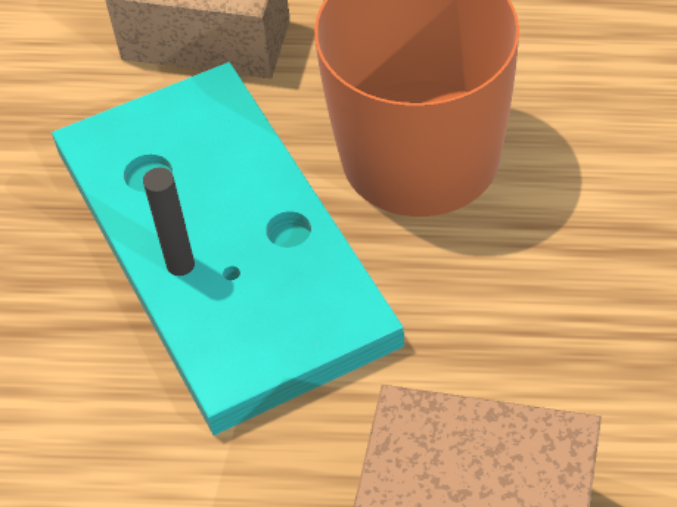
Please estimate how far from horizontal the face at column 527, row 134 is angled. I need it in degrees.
0
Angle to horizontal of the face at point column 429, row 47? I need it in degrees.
85
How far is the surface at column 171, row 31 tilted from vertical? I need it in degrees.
0
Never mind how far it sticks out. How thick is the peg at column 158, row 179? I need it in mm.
11
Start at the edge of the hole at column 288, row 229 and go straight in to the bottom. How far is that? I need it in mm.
8
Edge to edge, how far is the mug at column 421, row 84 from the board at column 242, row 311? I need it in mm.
16
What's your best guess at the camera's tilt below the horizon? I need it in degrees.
53
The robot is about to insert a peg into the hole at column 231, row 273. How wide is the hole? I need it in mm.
7
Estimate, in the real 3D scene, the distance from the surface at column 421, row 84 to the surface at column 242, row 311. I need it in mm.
133
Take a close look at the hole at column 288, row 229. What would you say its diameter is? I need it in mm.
17
